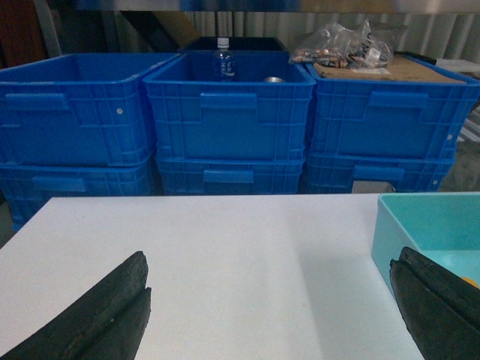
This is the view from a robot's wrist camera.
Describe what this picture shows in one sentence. Two dark gripper fingers reach over a mostly bare white table with a teal bin at its right side, and blue plastic crates are stacked behind it with a clear bottle and crumpled clear plastic on top.
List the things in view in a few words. Gripper fingers, white table, teal bin, blue crates, clear bottle, crumpled plastic
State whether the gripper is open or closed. Open
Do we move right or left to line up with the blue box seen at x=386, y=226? right
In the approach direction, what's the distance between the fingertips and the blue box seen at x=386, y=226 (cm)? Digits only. 24
